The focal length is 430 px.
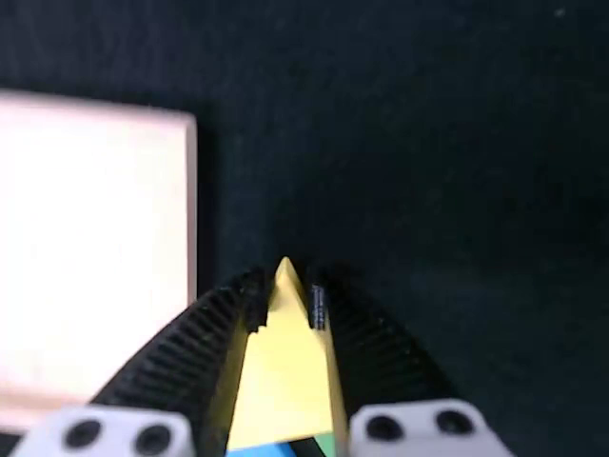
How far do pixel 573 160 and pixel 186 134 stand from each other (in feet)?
0.33

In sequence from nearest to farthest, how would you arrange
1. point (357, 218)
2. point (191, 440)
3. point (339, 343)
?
point (191, 440), point (339, 343), point (357, 218)

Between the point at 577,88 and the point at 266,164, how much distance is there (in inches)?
3.05

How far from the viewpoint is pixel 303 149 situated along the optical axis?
11.2 cm

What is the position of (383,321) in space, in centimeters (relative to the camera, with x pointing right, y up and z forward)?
(2.0, -2.4, 10.4)

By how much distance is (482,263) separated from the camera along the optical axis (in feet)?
0.41

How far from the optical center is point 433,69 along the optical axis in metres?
0.10

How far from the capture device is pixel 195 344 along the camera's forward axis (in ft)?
0.32

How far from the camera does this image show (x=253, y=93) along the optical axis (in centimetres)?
10.6

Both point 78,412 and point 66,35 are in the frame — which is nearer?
point 78,412

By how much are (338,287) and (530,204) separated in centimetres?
5.6

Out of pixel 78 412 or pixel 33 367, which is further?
pixel 33 367

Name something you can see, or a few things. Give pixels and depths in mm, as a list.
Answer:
- yellow triangle (284,381): 144 mm

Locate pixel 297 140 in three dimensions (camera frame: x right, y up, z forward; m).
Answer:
(0.000, 0.021, 0.111)

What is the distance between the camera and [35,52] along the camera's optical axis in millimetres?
103

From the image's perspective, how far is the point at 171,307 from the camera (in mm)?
136

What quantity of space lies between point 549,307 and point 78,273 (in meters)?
0.14

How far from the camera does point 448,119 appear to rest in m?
0.11
